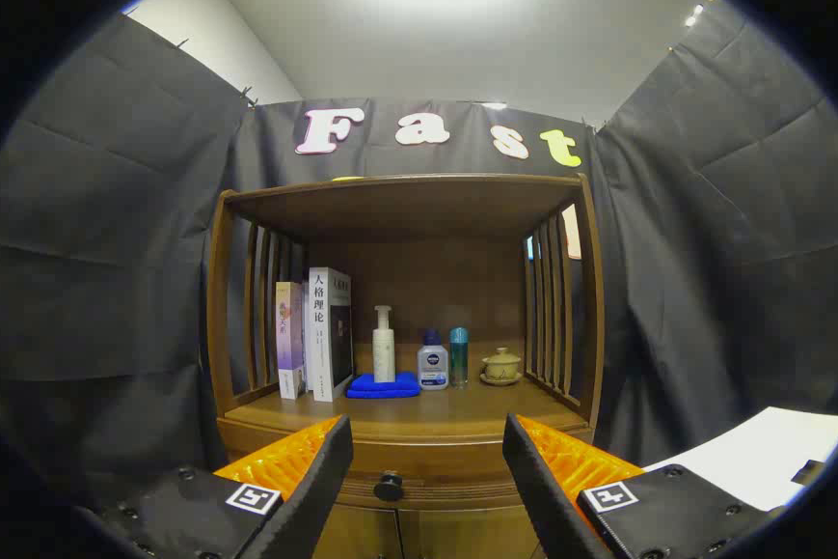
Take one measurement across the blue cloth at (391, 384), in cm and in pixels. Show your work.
Actual span ≈ 12.6 cm
Edge pixels: (349, 387), (417, 383)
Apparent span = √((417 − 349)² + (387 − 383)²) = 68 px
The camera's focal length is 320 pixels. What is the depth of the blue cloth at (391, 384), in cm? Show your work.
Depth = focal length × actual span ÷ apparent span = 320 × 12.6 ÷ 68 = 59.3 cm
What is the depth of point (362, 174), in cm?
116.0
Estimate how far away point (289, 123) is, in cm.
112.8
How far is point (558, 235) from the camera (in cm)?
50.9
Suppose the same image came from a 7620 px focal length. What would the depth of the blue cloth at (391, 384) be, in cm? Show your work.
Depth = focal length × actual span ÷ apparent span = 7620 × 12.6 ÷ 68 = 1411.9 cm
